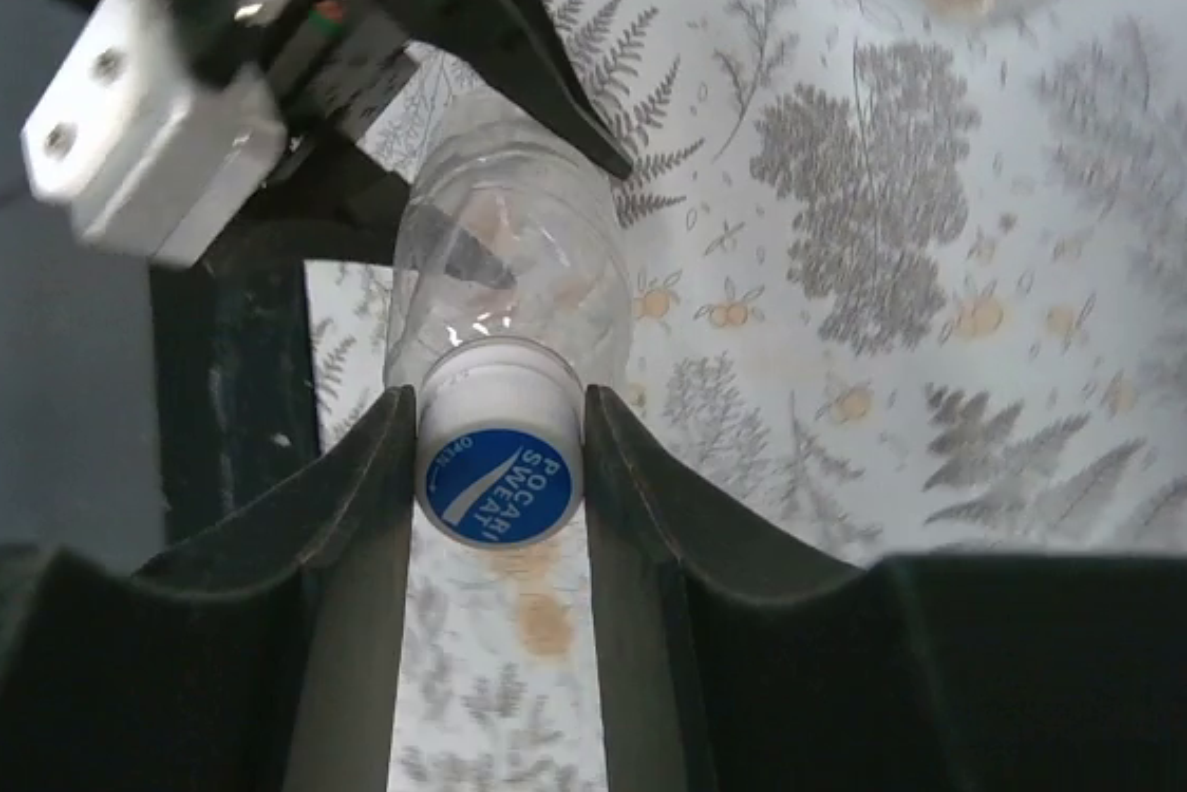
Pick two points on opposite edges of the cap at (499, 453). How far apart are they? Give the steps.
Real size ≈ 3.6 cm
Edge pixels: (498, 548), (502, 341)
Size in pixels = √((502 - 498)² + (548 - 341)²) = 207 px
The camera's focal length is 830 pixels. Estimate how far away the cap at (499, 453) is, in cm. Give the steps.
Depth = focal length × real size / size in pixels = 830 × 3.6 / 207 = 14.4 cm
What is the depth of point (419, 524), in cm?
41.8
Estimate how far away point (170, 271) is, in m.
0.526
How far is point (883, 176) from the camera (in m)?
0.342
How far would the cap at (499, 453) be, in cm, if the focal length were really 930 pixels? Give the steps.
Depth = focal length × real size / size in pixels = 930 × 3.6 / 207 = 16.2 cm
